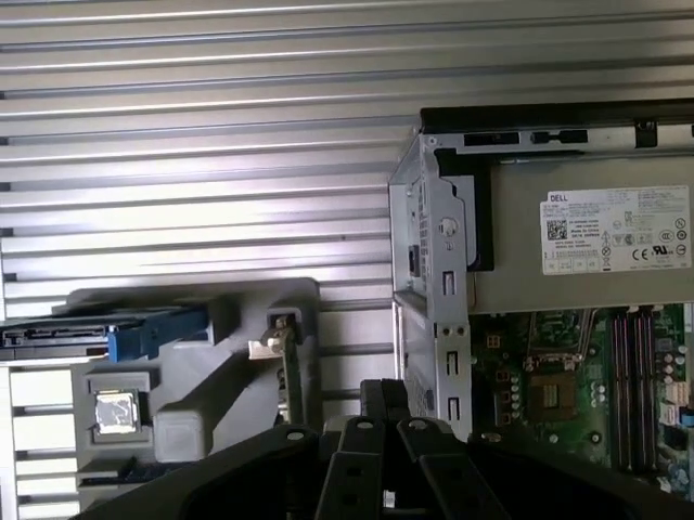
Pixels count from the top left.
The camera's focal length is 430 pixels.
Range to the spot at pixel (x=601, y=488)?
8.4 centimetres
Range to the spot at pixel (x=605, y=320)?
36.1 centimetres
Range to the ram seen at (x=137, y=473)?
35.8 centimetres
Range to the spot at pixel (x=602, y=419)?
36.4 centimetres
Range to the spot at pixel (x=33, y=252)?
37.6 centimetres
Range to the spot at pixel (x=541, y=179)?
21.6 centimetres
